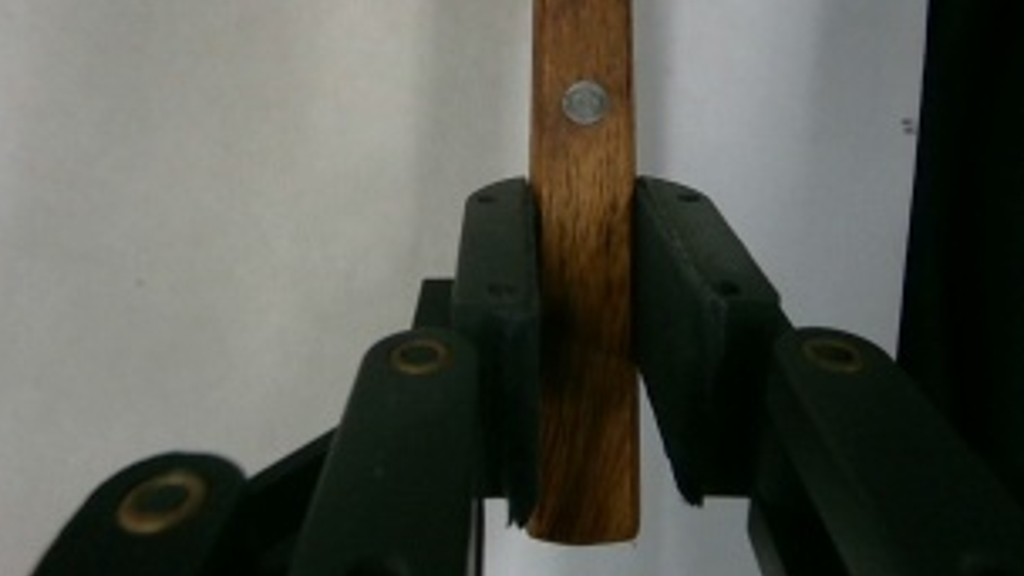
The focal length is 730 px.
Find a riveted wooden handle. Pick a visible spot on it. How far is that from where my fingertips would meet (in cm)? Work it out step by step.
Where the fingertips would meet: pixel (584, 237), depth ≈ 11.4 cm
Riveted wooden handle: pixel (584, 146), depth ≈ 8.9 cm
Ahead = object depth - fingertip depth = 8.9 - 11.4 = -2.5 cm
Right of the fingertips ≈ -0.2 cm
Down from the fingertips ≈ -1.3 cm
Total distance = sqrt(ahead^2 + right^2 + down^2) = sqrt((-2.5)^2 + (-0.2)^2 + (-1.3)^2) = 2.8 cm
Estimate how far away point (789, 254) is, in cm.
13.9
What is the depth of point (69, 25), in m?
0.144
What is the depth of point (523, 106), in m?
0.142
